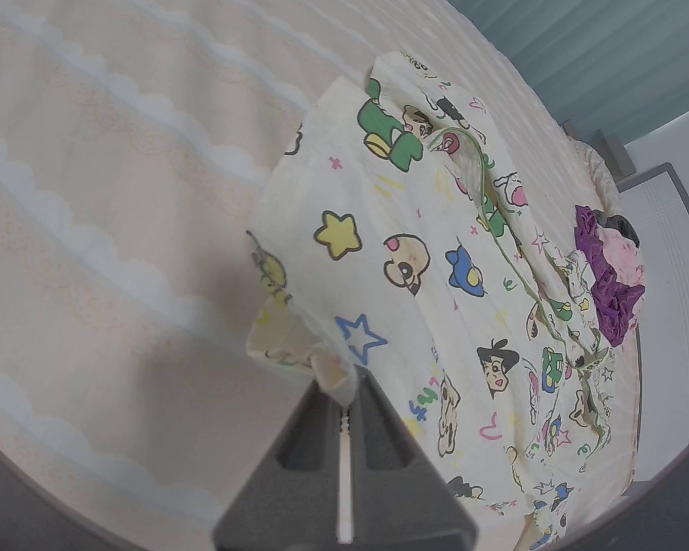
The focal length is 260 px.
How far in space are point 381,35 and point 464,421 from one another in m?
0.393

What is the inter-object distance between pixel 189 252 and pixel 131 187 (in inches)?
1.68

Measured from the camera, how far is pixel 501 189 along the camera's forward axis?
0.206 meters

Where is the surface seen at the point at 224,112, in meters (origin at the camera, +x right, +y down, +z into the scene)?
(-0.069, -0.091, 0.123)

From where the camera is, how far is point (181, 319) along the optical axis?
0.323ft

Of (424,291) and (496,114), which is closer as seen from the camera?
(424,291)

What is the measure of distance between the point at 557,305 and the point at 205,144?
0.361 meters

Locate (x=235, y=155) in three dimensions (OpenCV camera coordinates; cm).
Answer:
(-5.8, -6.2, 12.3)

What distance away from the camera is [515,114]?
43.0cm

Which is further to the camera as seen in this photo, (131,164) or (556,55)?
(556,55)

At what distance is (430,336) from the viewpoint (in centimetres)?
13.6

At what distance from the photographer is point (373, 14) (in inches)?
9.72

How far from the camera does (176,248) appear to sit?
0.102m

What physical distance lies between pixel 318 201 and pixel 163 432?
0.118 metres

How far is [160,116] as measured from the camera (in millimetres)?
104

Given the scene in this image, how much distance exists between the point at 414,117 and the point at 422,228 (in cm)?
12.6

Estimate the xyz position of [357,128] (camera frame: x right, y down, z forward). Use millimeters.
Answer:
(7, -74, 120)

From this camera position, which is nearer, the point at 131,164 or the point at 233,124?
the point at 131,164

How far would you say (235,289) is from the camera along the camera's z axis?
111 millimetres

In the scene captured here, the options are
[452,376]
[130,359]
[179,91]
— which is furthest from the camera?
[452,376]

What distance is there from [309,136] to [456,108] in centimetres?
18.4

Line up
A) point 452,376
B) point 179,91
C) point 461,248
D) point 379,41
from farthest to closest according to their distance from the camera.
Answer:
point 379,41 → point 461,248 → point 452,376 → point 179,91

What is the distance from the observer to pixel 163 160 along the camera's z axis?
103 millimetres
